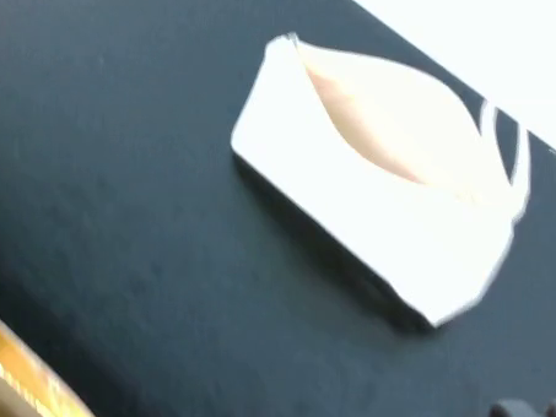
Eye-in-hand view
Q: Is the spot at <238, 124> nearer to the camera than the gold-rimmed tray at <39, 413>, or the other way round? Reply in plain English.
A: Measured from the camera, the closer of the gold-rimmed tray at <39, 413> and the spot at <238, 124> is the gold-rimmed tray at <39, 413>.
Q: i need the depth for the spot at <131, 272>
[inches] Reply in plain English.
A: The distance from the camera to the spot at <131, 272> is 19.4 in.
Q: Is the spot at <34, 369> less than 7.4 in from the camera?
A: No.
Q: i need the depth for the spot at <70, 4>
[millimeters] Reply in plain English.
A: From the viewpoint of this photo, the spot at <70, 4> is 620 mm away.
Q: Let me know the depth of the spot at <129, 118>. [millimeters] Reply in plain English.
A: Looking through the camera, the spot at <129, 118> is about 566 mm away.
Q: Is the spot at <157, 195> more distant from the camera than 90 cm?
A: No.
